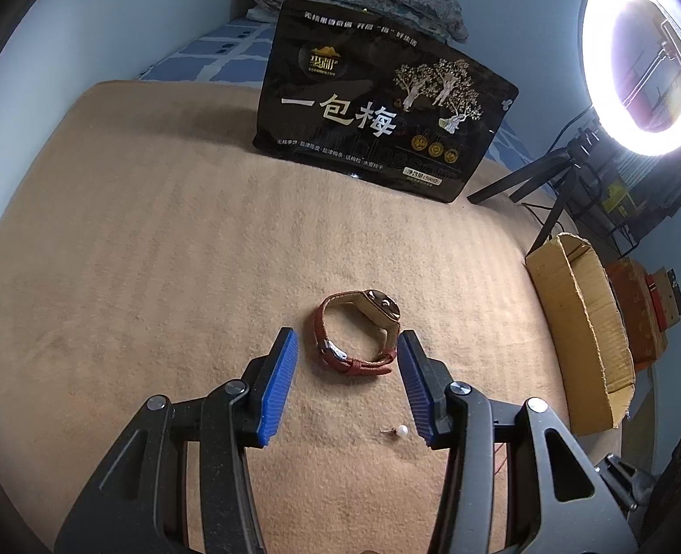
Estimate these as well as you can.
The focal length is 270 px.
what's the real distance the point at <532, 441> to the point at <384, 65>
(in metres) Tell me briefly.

Taking depth into account, the point at <532, 441> and the point at <384, 65> are 0.27 metres apart.

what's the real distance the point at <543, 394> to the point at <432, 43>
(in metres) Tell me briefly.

Taking depth into account, the point at <543, 394> and the point at <432, 43> are 0.37 metres apart.

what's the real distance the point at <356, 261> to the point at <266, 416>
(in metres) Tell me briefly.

Taking depth into account, the point at <356, 261> and the point at <266, 416> are 0.16 metres apart.

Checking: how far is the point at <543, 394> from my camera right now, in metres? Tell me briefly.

The depth of the point at <543, 394> is 0.22 metres.

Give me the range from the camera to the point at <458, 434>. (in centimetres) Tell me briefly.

From where the picture was taken, the point at <458, 434> is about 6 centimetres away.

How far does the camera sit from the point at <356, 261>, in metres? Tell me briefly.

From the lens, the point at <356, 261> is about 0.22 metres away.

